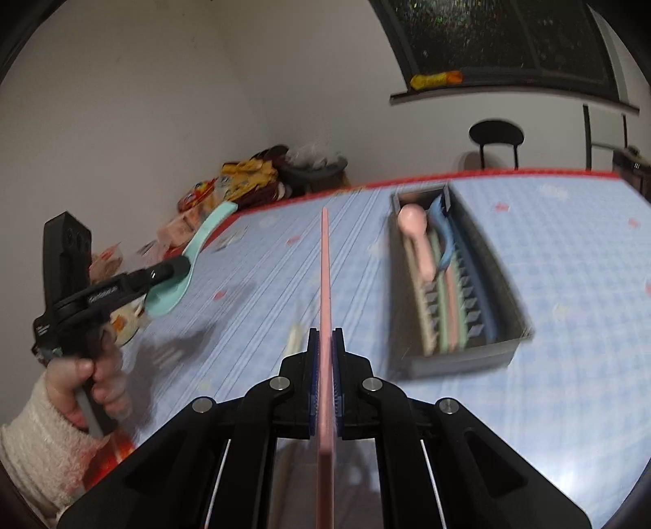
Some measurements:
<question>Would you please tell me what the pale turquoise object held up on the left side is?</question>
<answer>It is a spoon.</answer>
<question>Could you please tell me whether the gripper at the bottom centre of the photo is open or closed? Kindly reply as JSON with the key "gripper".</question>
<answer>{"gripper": "closed"}</answer>
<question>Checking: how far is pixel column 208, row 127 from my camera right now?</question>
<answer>971 millimeters</answer>
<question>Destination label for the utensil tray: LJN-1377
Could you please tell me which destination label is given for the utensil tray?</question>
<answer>The destination label for the utensil tray is LJN-1377.</answer>
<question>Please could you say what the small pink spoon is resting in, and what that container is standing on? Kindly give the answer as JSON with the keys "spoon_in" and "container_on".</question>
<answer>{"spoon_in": "grey tray", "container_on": "table"}</answer>
